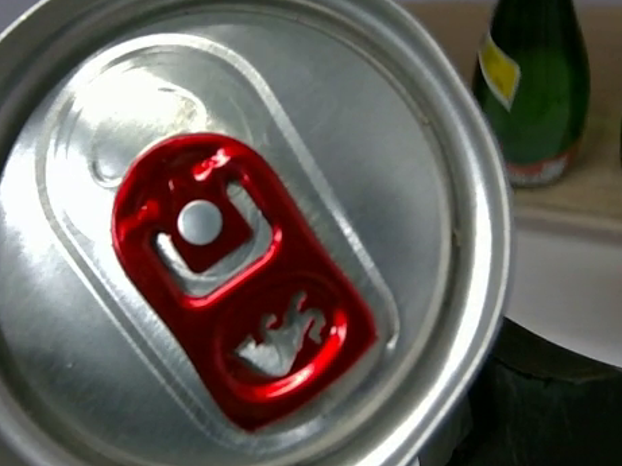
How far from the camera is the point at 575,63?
0.260m

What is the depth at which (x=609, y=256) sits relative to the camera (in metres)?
0.530

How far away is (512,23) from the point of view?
0.245 metres

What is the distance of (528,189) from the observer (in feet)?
1.174

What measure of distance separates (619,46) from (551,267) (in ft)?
0.765

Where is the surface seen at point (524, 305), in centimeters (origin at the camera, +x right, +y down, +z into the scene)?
(21.4, 7.2, 53.4)

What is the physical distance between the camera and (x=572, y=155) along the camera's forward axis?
12.83 inches

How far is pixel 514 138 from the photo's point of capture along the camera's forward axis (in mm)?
305

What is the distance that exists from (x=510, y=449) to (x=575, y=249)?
0.574 metres

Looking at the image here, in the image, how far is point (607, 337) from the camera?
19.63 inches

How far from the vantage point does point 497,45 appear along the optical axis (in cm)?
26.2

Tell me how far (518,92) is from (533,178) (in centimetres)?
8.4

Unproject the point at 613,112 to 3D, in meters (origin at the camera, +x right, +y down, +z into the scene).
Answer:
(0.216, -0.086, 0.368)

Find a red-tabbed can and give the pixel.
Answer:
(208,240)
